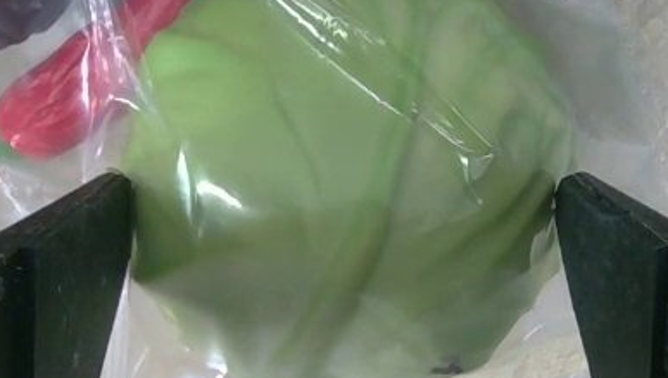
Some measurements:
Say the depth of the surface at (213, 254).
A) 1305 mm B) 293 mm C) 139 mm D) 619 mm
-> C)
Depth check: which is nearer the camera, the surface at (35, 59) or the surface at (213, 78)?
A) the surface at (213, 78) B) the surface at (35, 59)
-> A)
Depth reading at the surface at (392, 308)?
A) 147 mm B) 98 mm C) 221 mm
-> A)
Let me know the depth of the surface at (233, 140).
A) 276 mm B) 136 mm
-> B)
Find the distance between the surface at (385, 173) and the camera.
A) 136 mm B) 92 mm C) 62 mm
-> A)
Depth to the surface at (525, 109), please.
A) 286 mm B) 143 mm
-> B)
